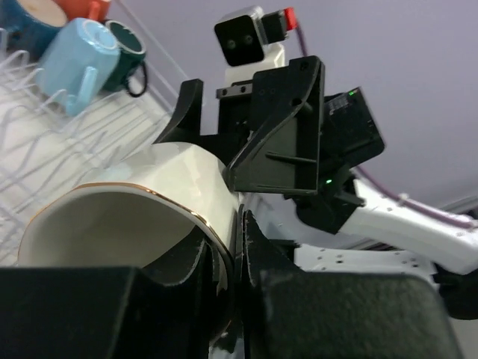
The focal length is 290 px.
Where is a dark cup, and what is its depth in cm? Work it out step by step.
Position in the image: (131, 46)
Opposite edges: (125, 89), (126, 25)
Size in pixels = √((126 − 125)² + (89 − 25)²) = 64 px
True size ≈ 10.4 cm
Distance = focal length × true size ÷ size in pixels = 290 × 10.4 ÷ 64 = 47.1 cm
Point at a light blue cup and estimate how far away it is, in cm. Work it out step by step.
Position in the image: (82, 56)
Opposite edges: (56, 93), (104, 26)
Size in pixels = √((104 − 56)² + (93 − 26)²) = 82 px
True size ≈ 11.4 cm
Distance = focal length × true size ÷ size in pixels = 290 × 11.4 ÷ 82 = 40.3 cm
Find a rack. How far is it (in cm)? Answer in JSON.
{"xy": [52, 149], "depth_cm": 40.2}
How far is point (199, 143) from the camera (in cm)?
26.2
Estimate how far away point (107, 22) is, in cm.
46.7
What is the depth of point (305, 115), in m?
0.209
